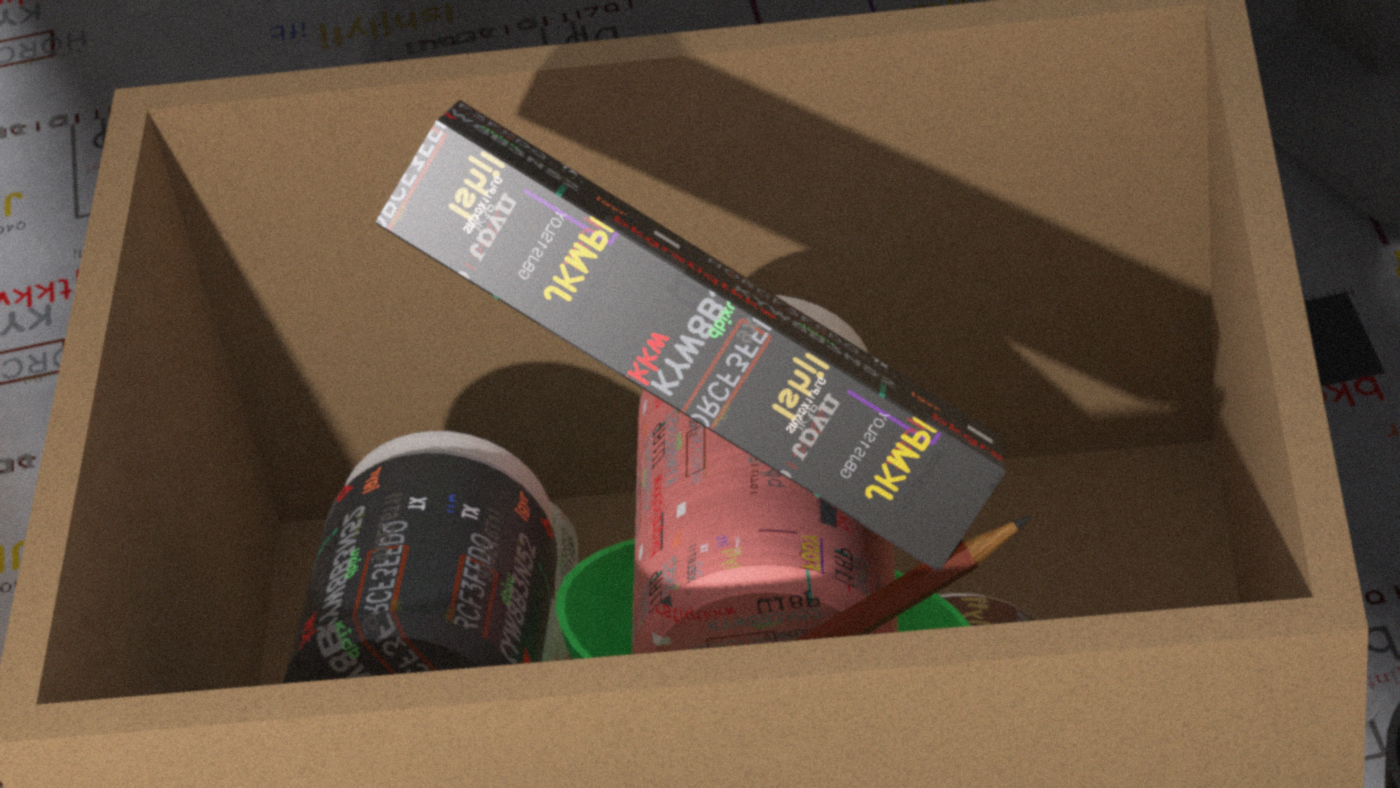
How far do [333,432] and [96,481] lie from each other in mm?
229

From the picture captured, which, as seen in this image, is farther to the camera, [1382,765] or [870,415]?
[1382,765]

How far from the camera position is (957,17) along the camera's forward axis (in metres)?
1.124

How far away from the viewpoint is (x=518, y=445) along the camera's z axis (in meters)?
1.265

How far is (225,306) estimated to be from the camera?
1212 millimetres

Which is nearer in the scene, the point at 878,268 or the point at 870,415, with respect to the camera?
the point at 870,415

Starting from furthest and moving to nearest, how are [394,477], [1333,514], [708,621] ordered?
[394,477] → [708,621] → [1333,514]

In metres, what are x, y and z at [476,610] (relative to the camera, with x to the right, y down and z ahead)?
(-0.072, 0.070, 1.043)

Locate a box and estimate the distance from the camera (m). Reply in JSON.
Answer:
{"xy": [695, 334], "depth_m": 0.994}

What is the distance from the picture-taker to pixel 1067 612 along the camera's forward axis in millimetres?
1211

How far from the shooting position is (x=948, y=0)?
1.484 meters

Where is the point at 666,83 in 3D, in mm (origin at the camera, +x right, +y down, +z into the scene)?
(-12, -109, 1136)

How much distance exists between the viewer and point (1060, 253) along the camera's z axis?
119.4cm

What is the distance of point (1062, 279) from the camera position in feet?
3.947

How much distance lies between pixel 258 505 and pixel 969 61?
1.109 feet

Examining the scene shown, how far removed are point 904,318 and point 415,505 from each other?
0.230 meters

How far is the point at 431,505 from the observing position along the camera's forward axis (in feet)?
3.540

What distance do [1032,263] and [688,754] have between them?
321 mm
